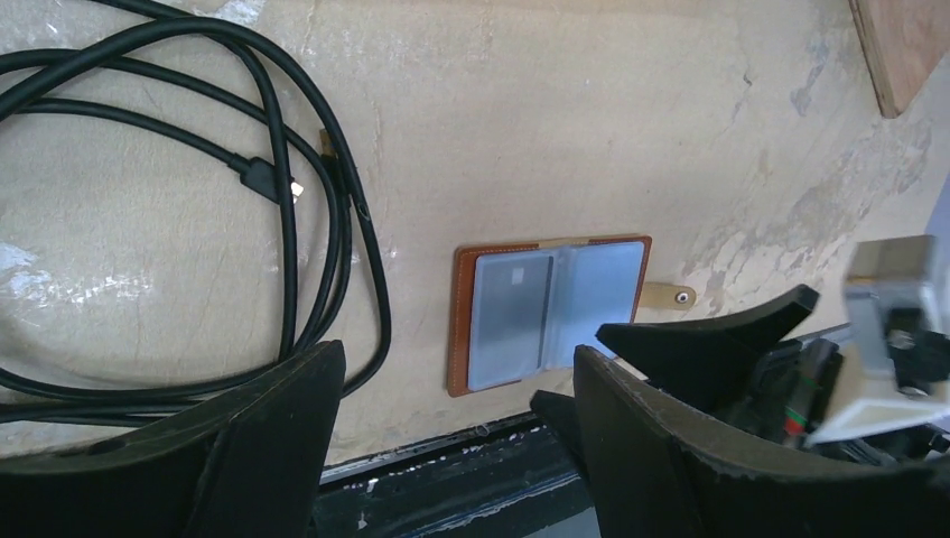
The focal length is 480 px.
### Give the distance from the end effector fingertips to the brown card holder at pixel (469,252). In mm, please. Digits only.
148

